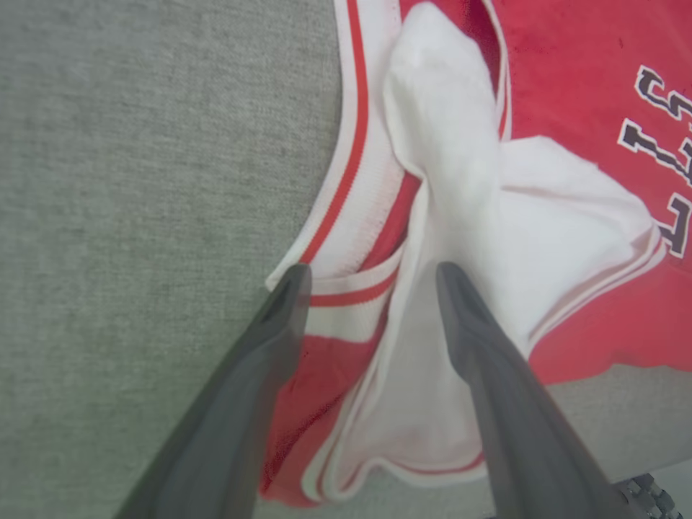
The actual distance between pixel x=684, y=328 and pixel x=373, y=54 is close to 19.2 centimetres.
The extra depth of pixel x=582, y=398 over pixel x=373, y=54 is 3.6 centimetres.
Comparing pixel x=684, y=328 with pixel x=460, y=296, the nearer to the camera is pixel x=460, y=296.
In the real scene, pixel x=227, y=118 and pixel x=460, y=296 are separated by 8.6 centimetres, point to point.
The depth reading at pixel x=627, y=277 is 13.1 centimetres.
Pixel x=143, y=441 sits 10.7 centimetres from the camera.
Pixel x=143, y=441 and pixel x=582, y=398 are 17.3 centimetres apart.
